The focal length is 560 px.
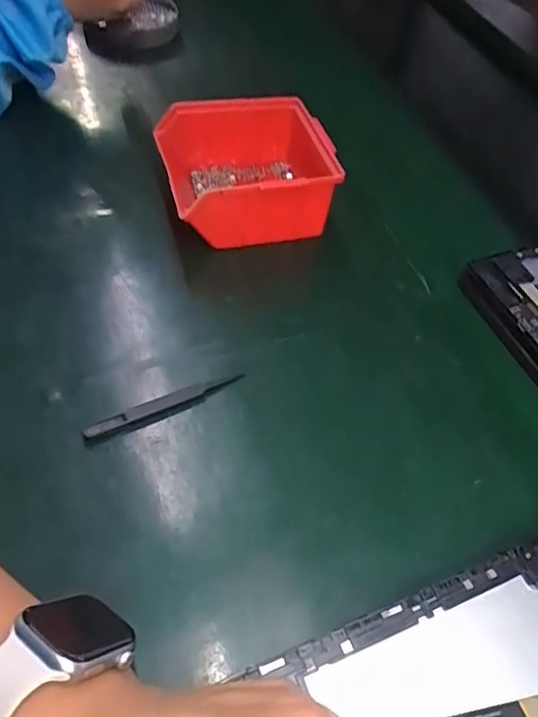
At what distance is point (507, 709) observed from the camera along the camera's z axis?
26.5cm

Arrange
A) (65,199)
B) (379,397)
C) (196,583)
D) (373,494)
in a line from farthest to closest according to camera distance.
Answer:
1. (65,199)
2. (379,397)
3. (373,494)
4. (196,583)

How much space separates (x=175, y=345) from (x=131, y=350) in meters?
0.03

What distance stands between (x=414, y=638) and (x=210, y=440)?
0.16 metres

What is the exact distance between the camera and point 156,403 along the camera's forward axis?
367mm

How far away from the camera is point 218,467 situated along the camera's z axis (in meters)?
0.35

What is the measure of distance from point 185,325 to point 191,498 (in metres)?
0.13

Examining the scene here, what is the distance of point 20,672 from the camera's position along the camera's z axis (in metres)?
0.21

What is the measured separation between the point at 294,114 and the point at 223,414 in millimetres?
293

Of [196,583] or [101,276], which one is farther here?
[101,276]

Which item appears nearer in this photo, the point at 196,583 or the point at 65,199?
the point at 196,583

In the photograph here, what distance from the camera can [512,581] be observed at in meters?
0.30

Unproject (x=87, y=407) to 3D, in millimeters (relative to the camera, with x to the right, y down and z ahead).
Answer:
(-117, 32, 365)

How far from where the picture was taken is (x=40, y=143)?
1.949 ft

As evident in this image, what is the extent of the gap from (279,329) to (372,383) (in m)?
0.08

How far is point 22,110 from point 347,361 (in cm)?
40.1

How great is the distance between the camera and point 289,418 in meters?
0.37

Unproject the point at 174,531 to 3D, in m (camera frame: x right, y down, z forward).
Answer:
(-0.054, 0.099, 0.322)

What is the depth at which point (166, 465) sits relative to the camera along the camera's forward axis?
348 mm

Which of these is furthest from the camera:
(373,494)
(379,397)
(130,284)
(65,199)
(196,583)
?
(65,199)

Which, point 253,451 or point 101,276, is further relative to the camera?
point 101,276

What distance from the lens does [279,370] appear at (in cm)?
39.8

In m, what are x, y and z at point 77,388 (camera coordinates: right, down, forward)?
(-0.128, 0.020, 0.375)
